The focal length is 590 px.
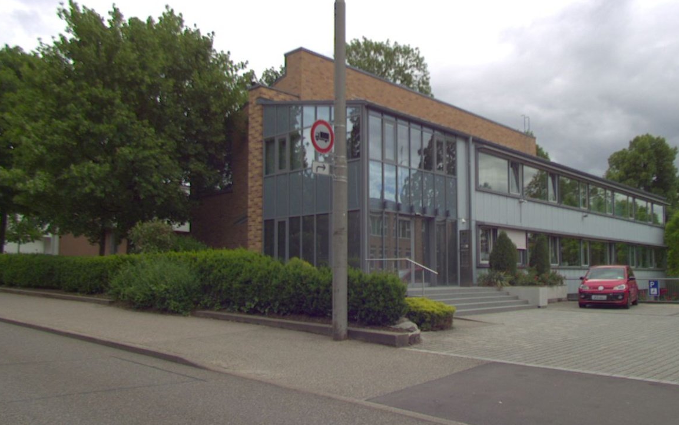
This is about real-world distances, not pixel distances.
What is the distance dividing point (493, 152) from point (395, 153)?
629cm

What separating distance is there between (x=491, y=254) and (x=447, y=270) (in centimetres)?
563

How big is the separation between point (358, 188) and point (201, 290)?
557cm

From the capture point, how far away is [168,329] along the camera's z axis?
11355 mm

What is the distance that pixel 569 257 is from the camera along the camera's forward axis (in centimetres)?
2998

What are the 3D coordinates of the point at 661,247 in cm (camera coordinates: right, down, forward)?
(2292, 238, 4038)

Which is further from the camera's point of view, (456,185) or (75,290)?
(456,185)

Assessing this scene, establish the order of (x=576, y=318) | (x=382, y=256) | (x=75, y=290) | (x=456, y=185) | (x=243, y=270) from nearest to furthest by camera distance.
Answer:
(x=243, y=270), (x=576, y=318), (x=382, y=256), (x=75, y=290), (x=456, y=185)

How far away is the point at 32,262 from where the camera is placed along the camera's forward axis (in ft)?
72.9

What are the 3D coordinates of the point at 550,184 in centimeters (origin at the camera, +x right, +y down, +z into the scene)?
(1021, -131, 2782)

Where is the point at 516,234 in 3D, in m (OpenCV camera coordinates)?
(7.53, 0.91, 24.48)

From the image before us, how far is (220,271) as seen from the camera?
547 inches

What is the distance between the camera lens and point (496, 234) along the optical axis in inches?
926

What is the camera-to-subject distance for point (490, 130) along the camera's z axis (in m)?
33.6

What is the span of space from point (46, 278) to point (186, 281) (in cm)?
982

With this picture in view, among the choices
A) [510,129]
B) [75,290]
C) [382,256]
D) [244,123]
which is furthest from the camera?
[510,129]

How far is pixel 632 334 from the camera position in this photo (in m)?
11.6

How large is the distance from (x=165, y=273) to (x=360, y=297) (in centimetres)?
644

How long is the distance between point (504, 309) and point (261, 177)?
9.82m

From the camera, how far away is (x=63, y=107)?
21506 millimetres

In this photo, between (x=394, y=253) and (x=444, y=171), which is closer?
(x=394, y=253)

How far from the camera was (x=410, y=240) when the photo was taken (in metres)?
20.0

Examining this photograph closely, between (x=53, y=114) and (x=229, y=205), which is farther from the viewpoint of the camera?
(x=229, y=205)
